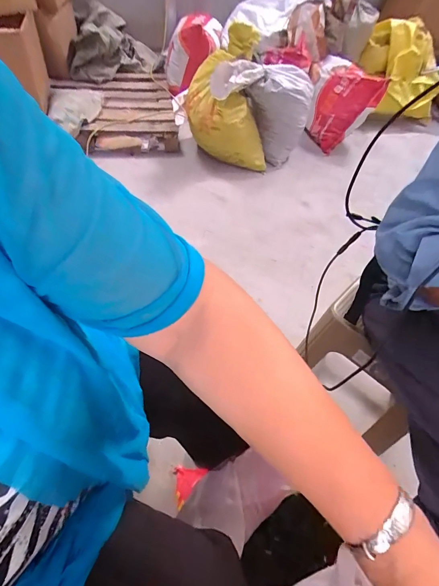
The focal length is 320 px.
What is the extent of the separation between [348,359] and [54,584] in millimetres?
605

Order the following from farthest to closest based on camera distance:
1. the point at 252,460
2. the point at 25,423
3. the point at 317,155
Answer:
the point at 317,155 → the point at 252,460 → the point at 25,423

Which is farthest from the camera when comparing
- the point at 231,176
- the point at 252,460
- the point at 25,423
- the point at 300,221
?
the point at 231,176

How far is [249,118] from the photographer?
168.4cm

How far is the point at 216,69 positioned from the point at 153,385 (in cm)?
145.3

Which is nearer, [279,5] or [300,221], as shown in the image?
[300,221]

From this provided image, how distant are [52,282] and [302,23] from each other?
85.73 inches

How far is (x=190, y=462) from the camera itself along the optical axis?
90.9 cm

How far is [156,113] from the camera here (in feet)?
6.344

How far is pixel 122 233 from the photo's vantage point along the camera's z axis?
7.55 inches

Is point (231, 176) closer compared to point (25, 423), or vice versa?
point (25, 423)

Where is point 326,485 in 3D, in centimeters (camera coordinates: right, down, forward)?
(6.4, 11.5, 19.2)

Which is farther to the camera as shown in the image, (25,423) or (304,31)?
(304,31)

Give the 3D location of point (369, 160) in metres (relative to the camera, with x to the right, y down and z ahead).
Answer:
(1.151, -1.018, 2.472)

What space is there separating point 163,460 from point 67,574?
68.4 cm

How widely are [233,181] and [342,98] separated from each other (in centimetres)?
95.0

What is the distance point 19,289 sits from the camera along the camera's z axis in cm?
17.3

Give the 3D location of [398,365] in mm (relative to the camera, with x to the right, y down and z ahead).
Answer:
(279, 112, 499)

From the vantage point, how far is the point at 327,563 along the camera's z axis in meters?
0.638

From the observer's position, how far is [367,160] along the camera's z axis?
2.481 m

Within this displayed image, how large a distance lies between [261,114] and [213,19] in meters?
0.716

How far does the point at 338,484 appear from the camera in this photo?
0.611 feet

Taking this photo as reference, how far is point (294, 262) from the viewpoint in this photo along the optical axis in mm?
1578
